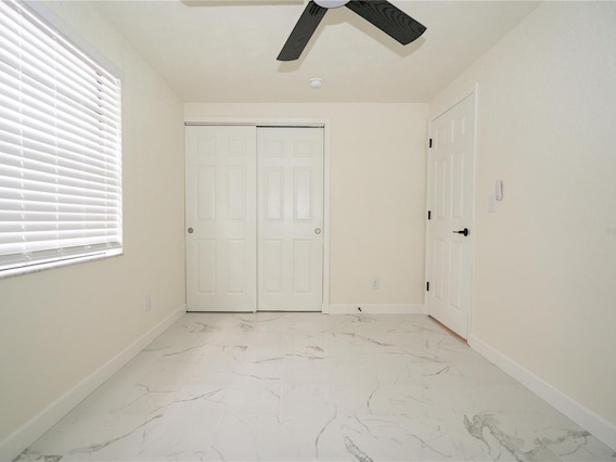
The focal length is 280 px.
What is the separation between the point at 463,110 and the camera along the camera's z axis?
2441 millimetres

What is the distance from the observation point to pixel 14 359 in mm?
1151

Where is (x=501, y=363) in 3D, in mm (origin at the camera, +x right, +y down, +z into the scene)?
(1342, 926, 1990)

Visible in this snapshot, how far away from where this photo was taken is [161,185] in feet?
8.15

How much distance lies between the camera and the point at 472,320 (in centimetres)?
232

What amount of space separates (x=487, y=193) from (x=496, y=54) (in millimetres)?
990

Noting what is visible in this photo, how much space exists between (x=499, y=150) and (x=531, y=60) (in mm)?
544

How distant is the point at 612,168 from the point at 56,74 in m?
2.76

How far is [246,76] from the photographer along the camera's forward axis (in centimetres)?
247

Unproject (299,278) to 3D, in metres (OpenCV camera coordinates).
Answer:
(-0.10, 0.54, 3.19)

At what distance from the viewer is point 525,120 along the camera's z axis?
5.94 feet

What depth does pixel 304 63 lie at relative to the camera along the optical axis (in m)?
2.28

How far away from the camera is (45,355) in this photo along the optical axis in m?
1.29

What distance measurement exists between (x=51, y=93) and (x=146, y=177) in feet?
2.98

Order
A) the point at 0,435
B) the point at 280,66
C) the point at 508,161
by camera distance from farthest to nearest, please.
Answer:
the point at 280,66 > the point at 508,161 > the point at 0,435

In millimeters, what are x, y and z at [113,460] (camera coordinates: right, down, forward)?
(-828, 974, 1151)

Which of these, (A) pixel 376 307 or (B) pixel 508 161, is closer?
(B) pixel 508 161

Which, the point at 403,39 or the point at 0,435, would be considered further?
the point at 403,39

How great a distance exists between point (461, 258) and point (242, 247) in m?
2.17

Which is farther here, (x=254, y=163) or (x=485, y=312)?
(x=254, y=163)

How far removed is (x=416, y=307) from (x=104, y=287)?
291 centimetres

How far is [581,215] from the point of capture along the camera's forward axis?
147 centimetres

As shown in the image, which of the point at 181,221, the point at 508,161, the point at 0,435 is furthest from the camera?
the point at 181,221
